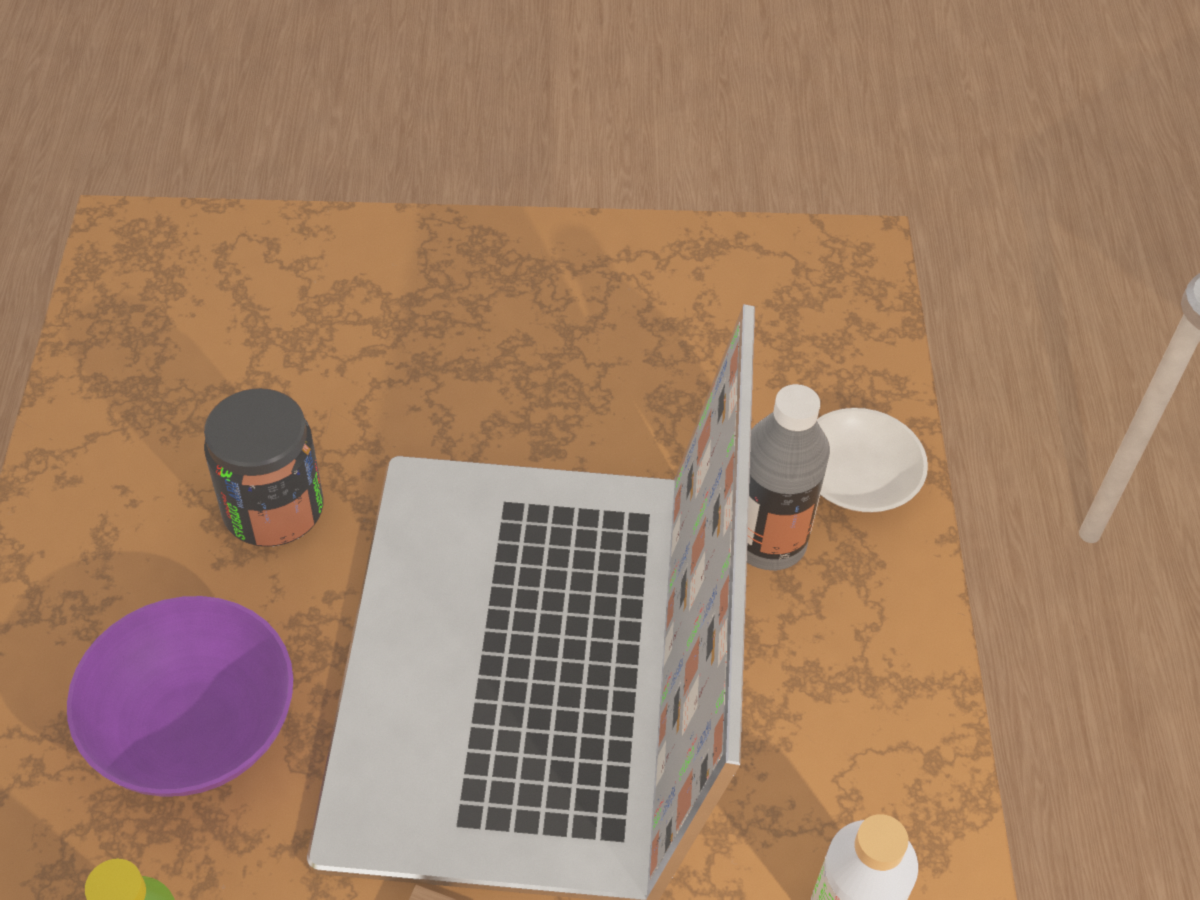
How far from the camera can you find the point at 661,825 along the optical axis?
3.334 feet

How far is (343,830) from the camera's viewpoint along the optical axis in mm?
1046

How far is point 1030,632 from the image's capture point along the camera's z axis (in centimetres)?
202.1

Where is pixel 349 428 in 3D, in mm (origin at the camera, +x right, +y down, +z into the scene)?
(-198, -17, 1261)

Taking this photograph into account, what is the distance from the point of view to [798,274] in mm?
1378

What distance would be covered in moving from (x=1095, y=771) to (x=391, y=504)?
1.08 m

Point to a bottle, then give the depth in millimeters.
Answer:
(868, 862), 941 millimeters

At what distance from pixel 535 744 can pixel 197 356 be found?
1.479 ft

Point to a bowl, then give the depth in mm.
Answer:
(180, 696), 1110 mm

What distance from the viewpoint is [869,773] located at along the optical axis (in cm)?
109.6

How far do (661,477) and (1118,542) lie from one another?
108.1 centimetres

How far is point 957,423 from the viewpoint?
2222 mm

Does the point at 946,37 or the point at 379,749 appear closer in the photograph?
the point at 379,749

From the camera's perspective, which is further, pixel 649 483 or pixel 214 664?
pixel 649 483

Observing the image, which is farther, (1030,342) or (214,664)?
(1030,342)

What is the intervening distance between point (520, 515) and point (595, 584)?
8.2 cm

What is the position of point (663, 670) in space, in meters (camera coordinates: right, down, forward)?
(0.045, 0.155, 1.119)

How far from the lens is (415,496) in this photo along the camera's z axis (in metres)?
1.21

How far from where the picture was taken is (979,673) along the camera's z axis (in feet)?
3.76
